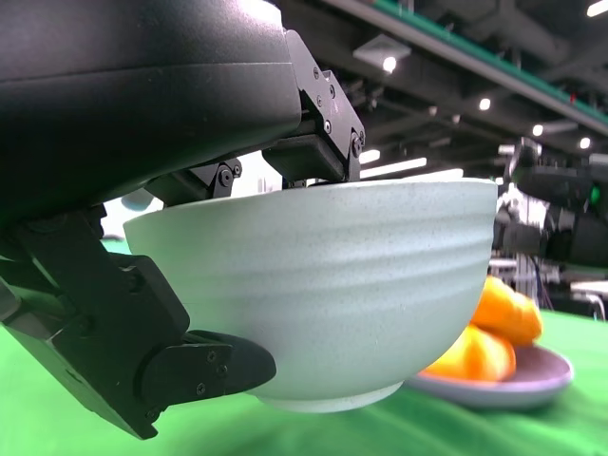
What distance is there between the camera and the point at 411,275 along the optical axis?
0.344 feet

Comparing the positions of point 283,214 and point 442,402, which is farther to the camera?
point 442,402

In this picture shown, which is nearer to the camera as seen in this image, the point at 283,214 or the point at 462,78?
the point at 283,214

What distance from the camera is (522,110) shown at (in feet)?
16.457

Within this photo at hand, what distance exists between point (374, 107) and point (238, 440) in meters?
5.472

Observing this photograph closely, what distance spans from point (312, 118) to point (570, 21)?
15.829ft

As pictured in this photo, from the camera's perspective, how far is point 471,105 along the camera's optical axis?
4.969m

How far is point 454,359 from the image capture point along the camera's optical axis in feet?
1.079

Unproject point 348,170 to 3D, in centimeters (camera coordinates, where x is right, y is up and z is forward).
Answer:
(1.1, 1.8, 11.2)

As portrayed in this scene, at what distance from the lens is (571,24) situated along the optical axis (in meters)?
3.673

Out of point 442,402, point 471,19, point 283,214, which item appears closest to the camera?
point 283,214

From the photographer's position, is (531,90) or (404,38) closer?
(404,38)

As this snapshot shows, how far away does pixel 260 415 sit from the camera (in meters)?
0.262

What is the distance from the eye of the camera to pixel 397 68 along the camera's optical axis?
4420 mm

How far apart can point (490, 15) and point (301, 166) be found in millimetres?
4414

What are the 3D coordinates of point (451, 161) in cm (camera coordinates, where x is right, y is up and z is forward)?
(229.7, 110.3, 601.6)

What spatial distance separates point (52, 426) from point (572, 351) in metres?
0.536

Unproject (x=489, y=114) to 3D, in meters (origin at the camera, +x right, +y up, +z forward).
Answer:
(2.504, 1.598, 5.142)

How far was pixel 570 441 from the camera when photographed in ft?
0.789

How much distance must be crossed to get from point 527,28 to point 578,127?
7.592 ft

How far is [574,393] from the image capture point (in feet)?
1.053

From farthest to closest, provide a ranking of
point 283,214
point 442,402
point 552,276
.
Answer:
point 552,276 > point 442,402 > point 283,214

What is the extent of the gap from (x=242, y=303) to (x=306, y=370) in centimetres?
2.6
